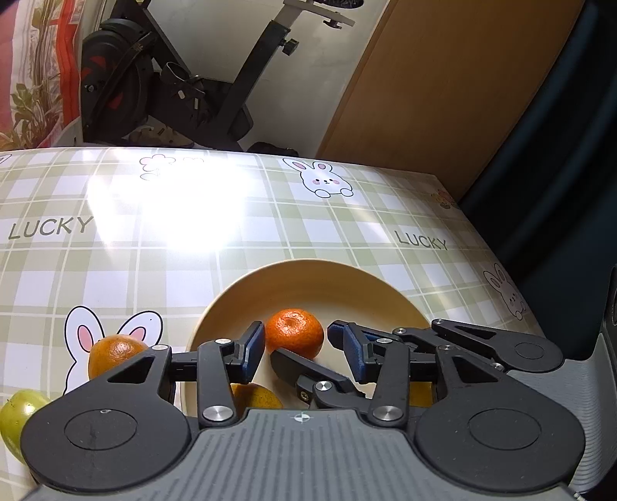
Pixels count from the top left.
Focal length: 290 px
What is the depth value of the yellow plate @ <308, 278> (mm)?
216 millimeters
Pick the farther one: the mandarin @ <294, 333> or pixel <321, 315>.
pixel <321, 315>
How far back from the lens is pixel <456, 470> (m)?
0.038 meters
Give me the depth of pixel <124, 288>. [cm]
17.8 centimeters
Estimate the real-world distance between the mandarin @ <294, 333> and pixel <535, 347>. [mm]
140 millimeters
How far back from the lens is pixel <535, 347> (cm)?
11.0 centimeters
